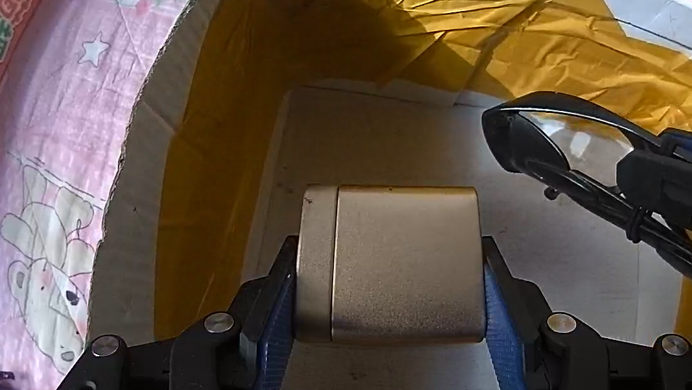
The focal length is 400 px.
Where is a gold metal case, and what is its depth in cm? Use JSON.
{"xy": [406, 232], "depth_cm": 10.4}
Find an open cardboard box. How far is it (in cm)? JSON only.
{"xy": [134, 135], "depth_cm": 8.4}
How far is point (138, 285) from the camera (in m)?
0.09
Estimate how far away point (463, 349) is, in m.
0.17
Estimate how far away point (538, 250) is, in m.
0.19
